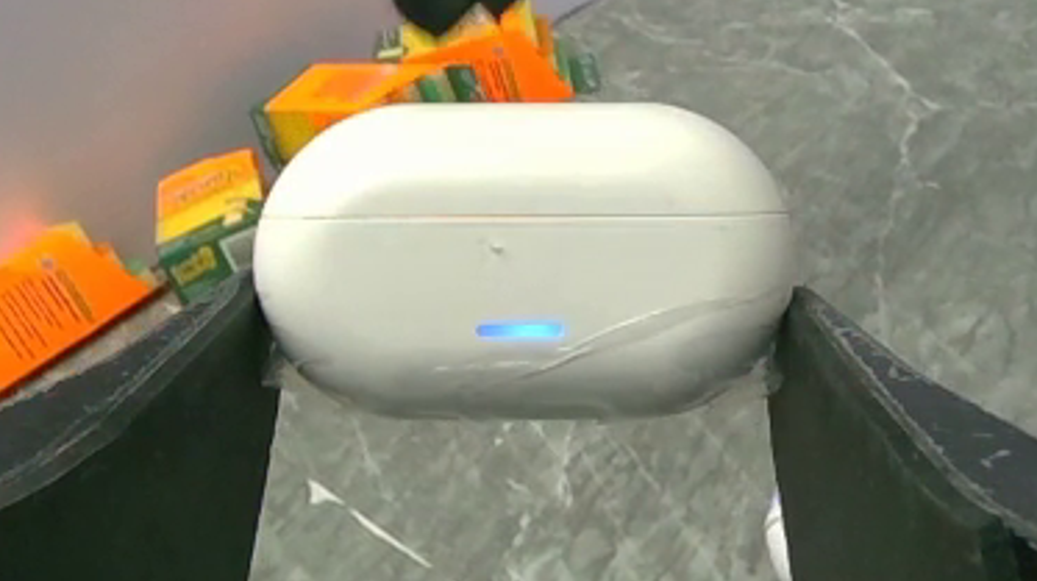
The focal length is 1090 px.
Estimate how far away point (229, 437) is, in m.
0.121
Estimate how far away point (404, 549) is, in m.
0.484
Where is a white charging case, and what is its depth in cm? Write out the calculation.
Pixel: (460, 259)
Opposite edges: (254, 261), (793, 261)
Size in the image = 793 − 254 = 539 px
Physical size ≈ 6.5 cm
Depth = focal length × physical size / size in the image = 1090 × 6.5 / 539 = 13.1 cm
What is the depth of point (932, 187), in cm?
61.0
